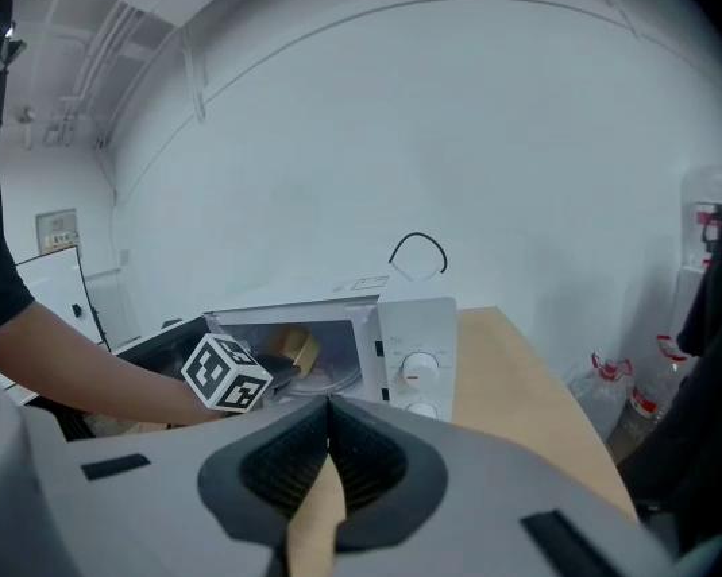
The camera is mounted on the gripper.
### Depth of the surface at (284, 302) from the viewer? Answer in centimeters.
28.3 cm

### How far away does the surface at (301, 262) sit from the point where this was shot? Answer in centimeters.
84.1 cm

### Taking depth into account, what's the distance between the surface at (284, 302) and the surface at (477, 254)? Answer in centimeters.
67.7 cm

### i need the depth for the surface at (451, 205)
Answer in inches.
26.1 in

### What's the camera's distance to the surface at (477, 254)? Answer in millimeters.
686 mm

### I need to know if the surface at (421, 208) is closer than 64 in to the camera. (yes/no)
yes

